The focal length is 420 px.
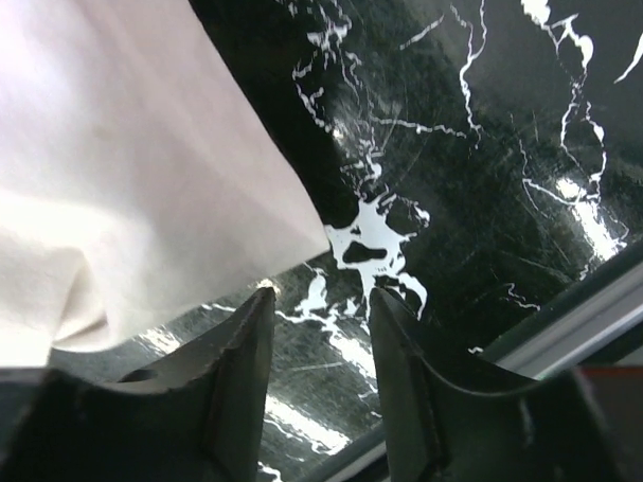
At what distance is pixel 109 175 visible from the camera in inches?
4.06

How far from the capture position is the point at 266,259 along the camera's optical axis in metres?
0.13

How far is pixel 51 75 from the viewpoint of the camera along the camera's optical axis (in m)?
0.09

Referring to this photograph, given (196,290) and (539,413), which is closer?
(539,413)

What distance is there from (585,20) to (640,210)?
3.52 inches

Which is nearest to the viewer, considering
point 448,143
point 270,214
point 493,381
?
point 493,381

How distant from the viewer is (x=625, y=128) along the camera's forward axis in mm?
157

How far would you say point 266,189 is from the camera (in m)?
0.12

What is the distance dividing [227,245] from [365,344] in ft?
0.31

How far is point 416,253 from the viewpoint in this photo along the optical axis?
169 mm

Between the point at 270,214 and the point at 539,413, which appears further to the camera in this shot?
the point at 270,214

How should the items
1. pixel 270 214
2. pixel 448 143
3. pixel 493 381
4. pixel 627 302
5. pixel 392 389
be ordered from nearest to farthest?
pixel 493 381 → pixel 392 389 → pixel 270 214 → pixel 448 143 → pixel 627 302

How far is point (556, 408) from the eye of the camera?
0.118 feet

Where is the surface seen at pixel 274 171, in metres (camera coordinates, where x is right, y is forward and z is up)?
(-0.014, 0.122, 0.020)

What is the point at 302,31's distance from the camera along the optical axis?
123 mm

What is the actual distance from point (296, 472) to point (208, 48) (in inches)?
8.43

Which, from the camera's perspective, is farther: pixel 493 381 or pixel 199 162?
pixel 199 162

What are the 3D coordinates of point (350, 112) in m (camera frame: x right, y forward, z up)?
(0.009, 0.137, 0.042)

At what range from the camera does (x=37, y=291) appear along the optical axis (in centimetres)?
12.2

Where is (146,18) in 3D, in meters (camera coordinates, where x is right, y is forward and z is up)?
(-0.042, 0.100, 0.054)

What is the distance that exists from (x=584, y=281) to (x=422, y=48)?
0.450 feet

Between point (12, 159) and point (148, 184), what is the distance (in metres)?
0.03

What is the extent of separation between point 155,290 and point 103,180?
3.5 centimetres
